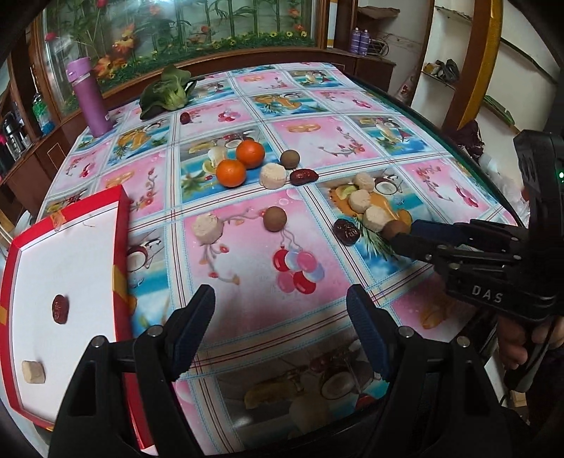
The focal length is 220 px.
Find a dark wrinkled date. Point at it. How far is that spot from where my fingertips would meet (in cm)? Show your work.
Where the fingertips would meet: pixel (279, 288), depth ≈ 13.1 cm
Dark wrinkled date: pixel (300, 177), depth ≈ 22.4 cm
Forward = object depth − fingertip depth = 22.4 − 13.1 = 9.3 cm
Right of the fingertips ≈ 2.2 cm
Down from the fingertips ≈ -9.3 cm
Distance = √(forward² + right² + down²) = √(9.3² + 2.2² + (-9.3)²) = 13.3 cm
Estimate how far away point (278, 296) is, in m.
0.162
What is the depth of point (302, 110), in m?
0.346
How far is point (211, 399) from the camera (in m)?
0.113
